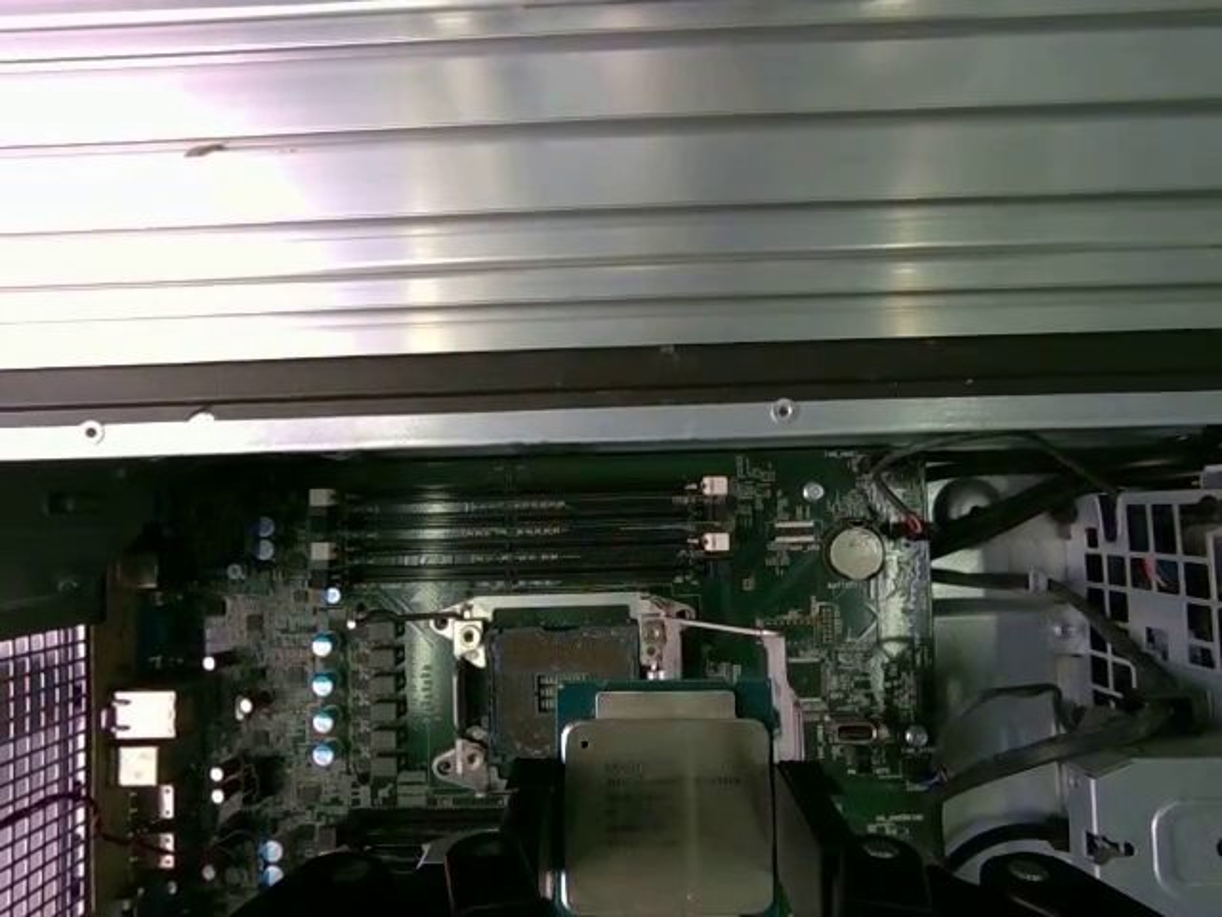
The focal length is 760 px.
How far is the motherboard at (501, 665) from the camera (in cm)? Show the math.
Actual size ≈ 28.4 cm
Edges: (179, 693), (931, 630)
Size in the image = √((931 - 179)² + (693 - 630)²) = 755 px
Depth = focal length · actual size / size in the image = 760 · 28.4 / 755 = 28.6 cm
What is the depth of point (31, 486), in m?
0.204
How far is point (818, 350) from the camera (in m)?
0.146
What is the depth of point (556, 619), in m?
0.292
